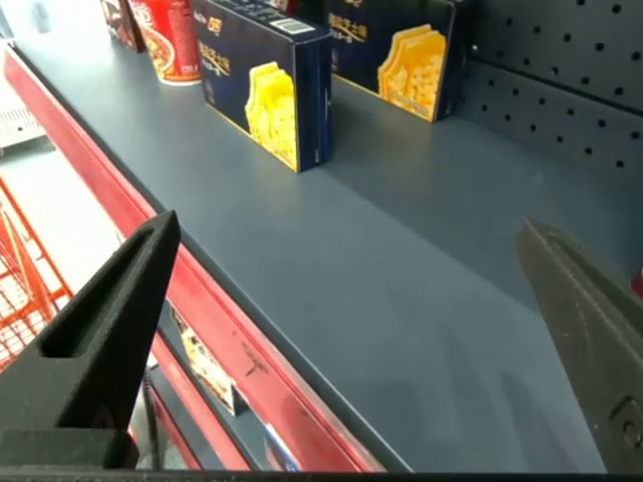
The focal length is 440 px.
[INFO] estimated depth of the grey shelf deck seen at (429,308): 27.4 cm
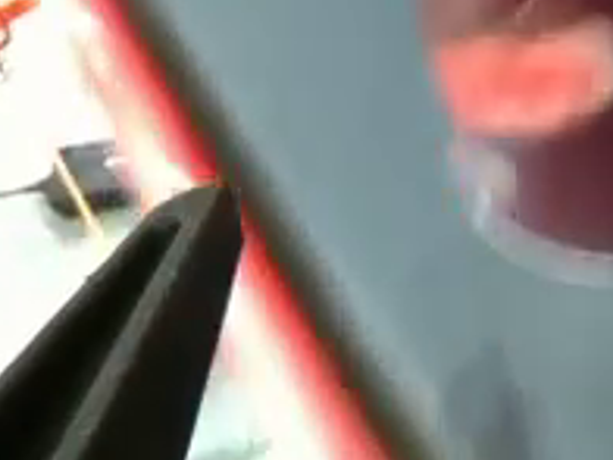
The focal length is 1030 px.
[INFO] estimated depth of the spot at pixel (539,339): 18.7 cm
